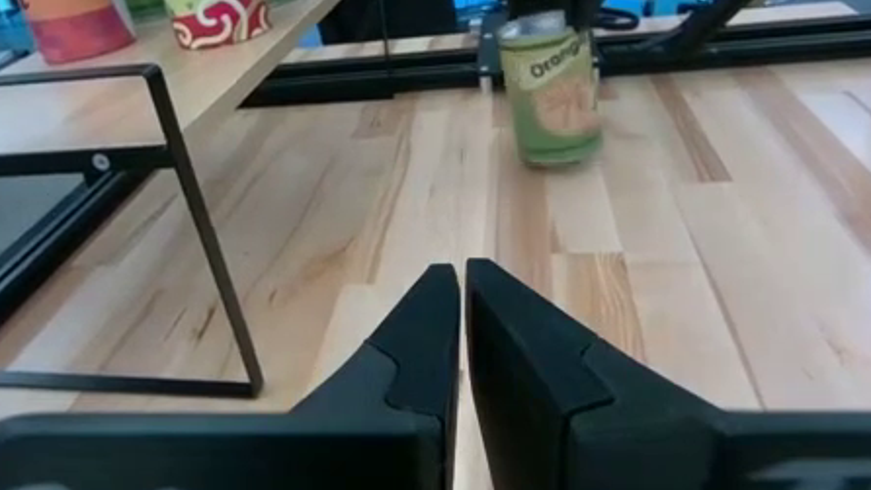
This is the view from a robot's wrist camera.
Input: Estimate depth: the can near <553, 96>. Reply in plain English.
Output: The can near <553, 96> lies at roughly 46.7 centimetres from the camera.
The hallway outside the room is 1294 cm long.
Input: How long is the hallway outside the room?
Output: The hallway outside the room is 1294 cm long.
Input: is the can near <553, 96> over 3 centimetres wide
Yes or no?
Output: yes
Input: Along whichever side is longest, how long is the can near <553, 96>? Reply in plain English.
Output: The physical length of the can near <553, 96> comes to roughly 11.8 centimetres.
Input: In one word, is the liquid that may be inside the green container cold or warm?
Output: Unknown
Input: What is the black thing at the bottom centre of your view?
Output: Your gripper's two fingers
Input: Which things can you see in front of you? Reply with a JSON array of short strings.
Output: ["green can with an orange label", "wooden tabletop", "raised wooden shelf", "black metal frame", "colourful containers on the shelf", "black gripper fingers", "black rails"]
